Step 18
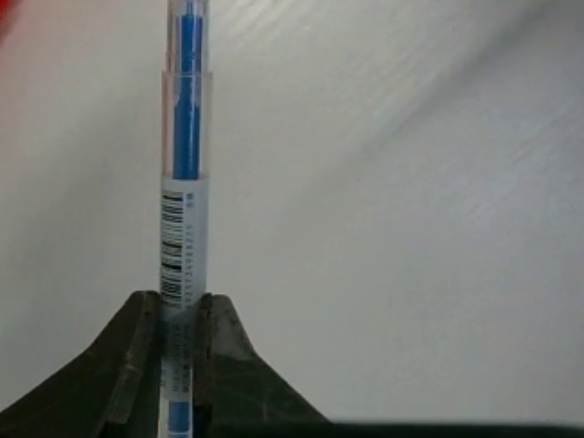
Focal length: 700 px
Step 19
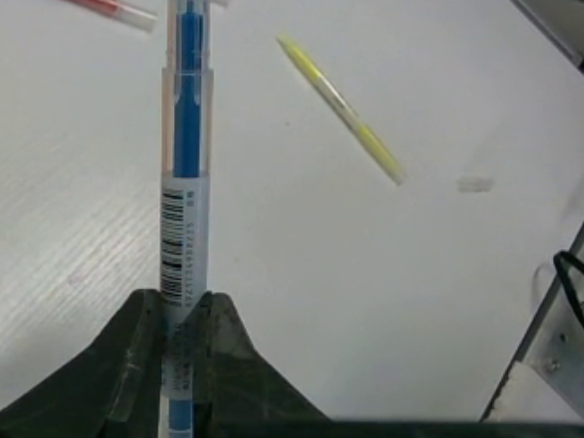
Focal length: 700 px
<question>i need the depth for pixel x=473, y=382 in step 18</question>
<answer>Roughly 31.4 centimeters</answer>
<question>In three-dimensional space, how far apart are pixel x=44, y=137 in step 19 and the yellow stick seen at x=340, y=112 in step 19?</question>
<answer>Roughly 22.7 centimeters</answer>
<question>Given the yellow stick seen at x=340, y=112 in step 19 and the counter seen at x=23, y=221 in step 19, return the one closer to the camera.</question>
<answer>The counter</answer>
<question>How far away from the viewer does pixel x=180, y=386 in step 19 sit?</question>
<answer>Roughly 13.9 centimeters</answer>
